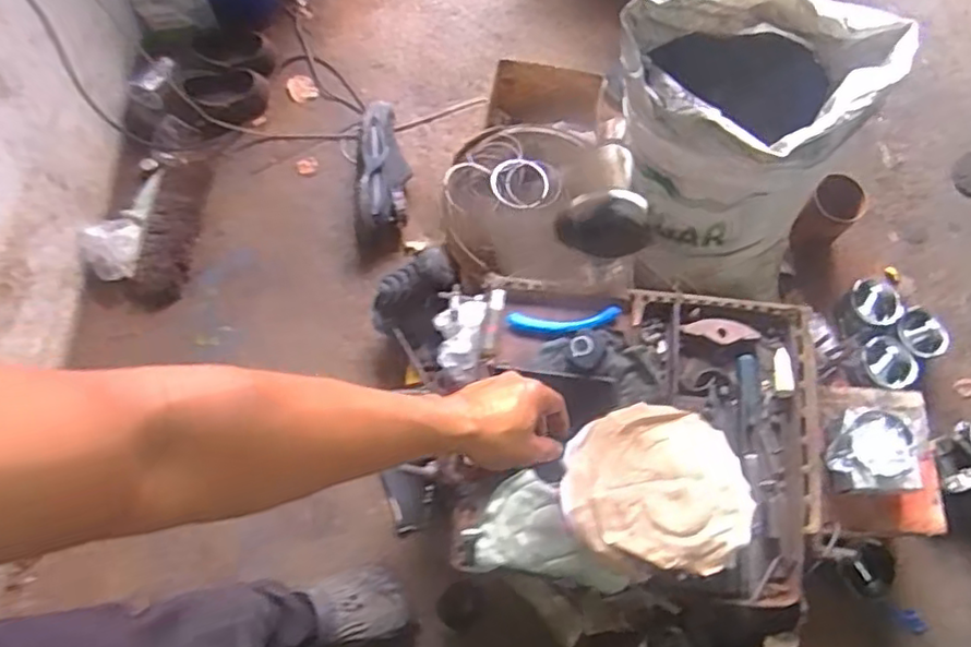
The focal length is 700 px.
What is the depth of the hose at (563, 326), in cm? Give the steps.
Edge pixels: (505, 324), (619, 317)
Real size ≈ 15.4 cm
Size in the image = √((619 - 505)² + (324 - 317)²) = 114 px
Depth = focal length · real size / size in the image = 700 · 15.4 / 114 = 94.6 cm
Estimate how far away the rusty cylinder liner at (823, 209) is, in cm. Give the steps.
Edge pixels: (852, 178), (802, 254)
Real size ≈ 17.6 cm
Size in the image = √((852 - 802)² + (254 - 178)²) = 91 px
Depth = focal length · real size / size in the image = 700 · 17.6 / 91 = 135.4 cm
